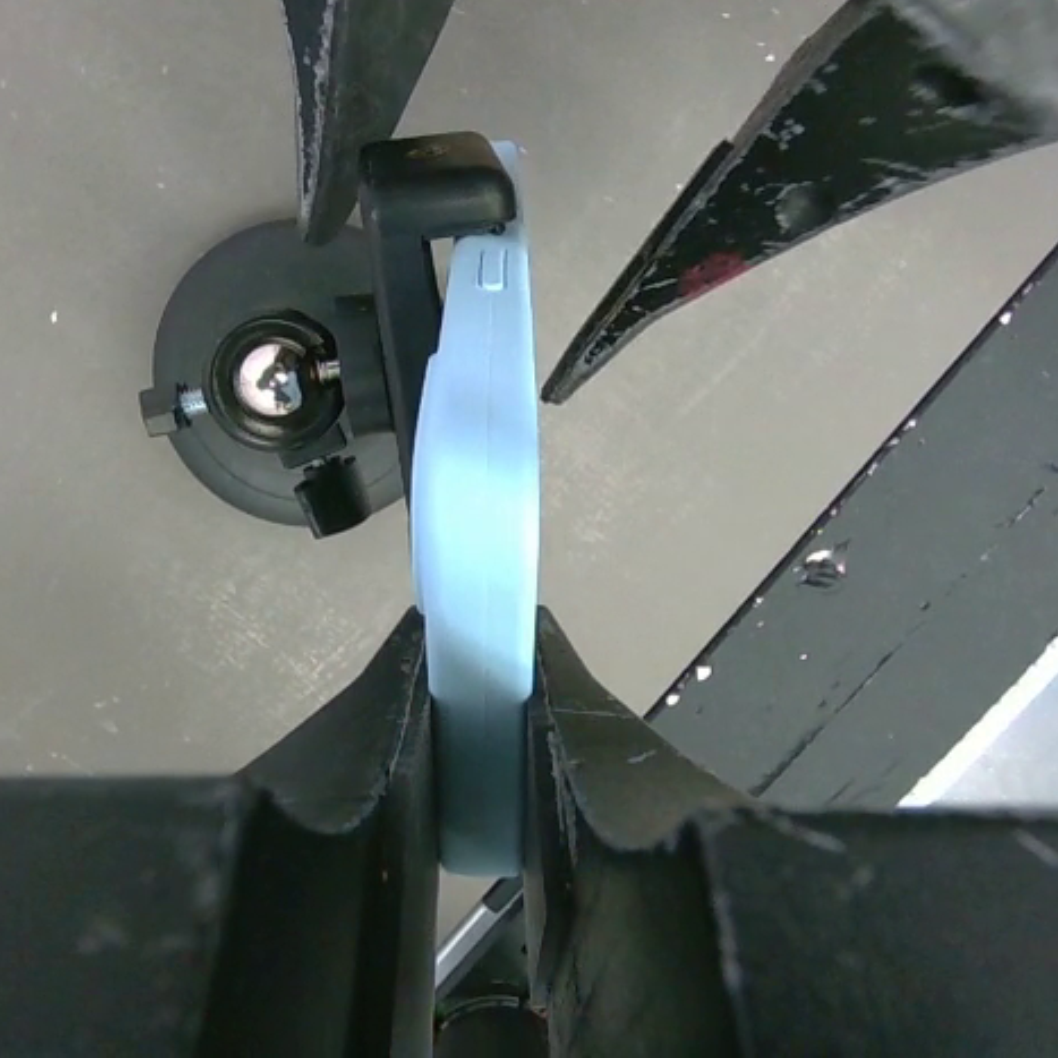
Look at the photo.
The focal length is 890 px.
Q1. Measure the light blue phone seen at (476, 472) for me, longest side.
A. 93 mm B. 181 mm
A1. A

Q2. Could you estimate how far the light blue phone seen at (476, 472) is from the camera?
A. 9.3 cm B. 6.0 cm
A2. A

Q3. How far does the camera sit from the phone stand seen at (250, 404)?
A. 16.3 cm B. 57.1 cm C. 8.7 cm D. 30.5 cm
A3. A

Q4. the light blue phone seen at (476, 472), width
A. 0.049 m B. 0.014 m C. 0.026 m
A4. B

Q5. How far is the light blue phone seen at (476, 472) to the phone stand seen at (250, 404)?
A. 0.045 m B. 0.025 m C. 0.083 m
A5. C

